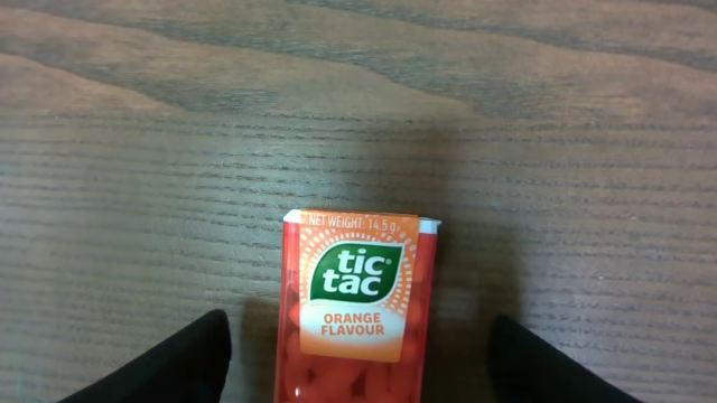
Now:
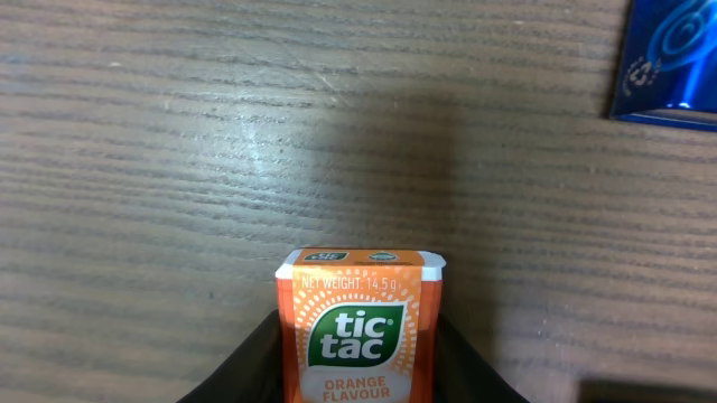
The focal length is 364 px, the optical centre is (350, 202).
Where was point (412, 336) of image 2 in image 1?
moved
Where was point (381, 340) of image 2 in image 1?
moved
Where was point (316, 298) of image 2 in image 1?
moved
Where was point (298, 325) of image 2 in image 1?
moved
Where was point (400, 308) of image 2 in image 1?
moved
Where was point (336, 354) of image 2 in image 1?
moved
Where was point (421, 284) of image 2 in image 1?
moved
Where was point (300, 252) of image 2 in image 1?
moved
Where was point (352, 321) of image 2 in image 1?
moved
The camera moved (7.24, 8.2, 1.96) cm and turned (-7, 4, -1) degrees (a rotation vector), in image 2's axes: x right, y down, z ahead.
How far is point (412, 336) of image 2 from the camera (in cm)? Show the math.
In image 1: it moved, so can't triangulate
Estimated depth ≈ 7.8 cm
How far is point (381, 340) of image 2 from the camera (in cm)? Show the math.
In image 1: it moved, so can't triangulate
Estimated depth ≈ 7.8 cm
